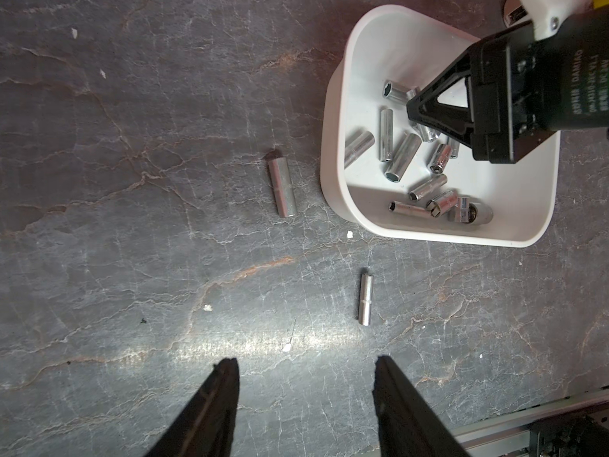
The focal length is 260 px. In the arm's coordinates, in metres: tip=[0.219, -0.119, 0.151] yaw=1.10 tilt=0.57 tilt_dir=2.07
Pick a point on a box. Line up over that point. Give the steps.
Box: at (332, 152)
Where the gripper would land: (250, 282)
Offset right in the image ≈ 0.054 m
Offset up in the image ≈ 0.098 m
Image right, in the arm's axes = (cos(yaw), sin(yaw)) = (cos(1.10), sin(1.10)) = (0.454, 0.891)
Image up, in the arm's axes = (-sin(yaw), cos(yaw)) = (-0.891, 0.454)
Move = offset right × image right + offset up × image up = 0.054 × (0.454, 0.891) + 0.098 × (-0.891, 0.454) = (-0.063, 0.093) m
Target = tip + move = (0.219, -0.119) + (-0.063, 0.093) = (0.156, -0.026) m
Distance to move = √((-0.063)² + 0.093²) = 0.112 m
Lined up before moving (within 0.02 m)? 0.112 ≥ 0.02, so no
